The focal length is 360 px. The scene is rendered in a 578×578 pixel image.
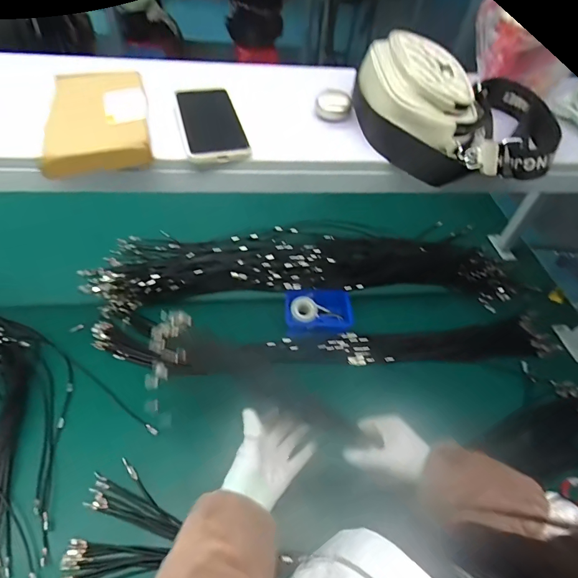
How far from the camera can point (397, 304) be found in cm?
93.1

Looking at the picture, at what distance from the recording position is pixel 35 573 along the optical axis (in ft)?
1.71

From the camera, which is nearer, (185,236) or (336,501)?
(336,501)

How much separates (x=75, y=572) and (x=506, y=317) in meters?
0.96

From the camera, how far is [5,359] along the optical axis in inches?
27.67

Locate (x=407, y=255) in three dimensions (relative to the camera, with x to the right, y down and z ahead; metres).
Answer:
(0.323, -0.091, 0.993)

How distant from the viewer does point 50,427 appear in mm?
647

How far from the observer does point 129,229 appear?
95.5 cm

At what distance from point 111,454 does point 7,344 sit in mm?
314

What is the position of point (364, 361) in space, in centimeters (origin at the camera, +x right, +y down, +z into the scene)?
(16.3, 15.7, 78.8)

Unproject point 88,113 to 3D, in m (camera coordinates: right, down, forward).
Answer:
(-0.238, -0.209, 0.433)

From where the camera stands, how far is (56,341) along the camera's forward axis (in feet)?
2.52

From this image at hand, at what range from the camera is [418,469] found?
1.491ft

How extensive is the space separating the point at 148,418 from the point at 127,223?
0.52 m

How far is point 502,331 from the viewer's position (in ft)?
2.79

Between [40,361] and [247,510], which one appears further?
[40,361]

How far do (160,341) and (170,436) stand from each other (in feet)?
0.63

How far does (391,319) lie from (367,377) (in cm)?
20.6

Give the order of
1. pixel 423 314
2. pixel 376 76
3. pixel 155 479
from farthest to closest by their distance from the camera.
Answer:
1. pixel 423 314
2. pixel 155 479
3. pixel 376 76

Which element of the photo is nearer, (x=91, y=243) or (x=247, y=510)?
(x=247, y=510)

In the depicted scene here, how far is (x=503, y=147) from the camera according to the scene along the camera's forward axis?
46.9 cm

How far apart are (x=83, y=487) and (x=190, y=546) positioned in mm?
336

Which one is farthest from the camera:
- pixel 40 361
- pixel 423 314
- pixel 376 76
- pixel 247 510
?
pixel 423 314
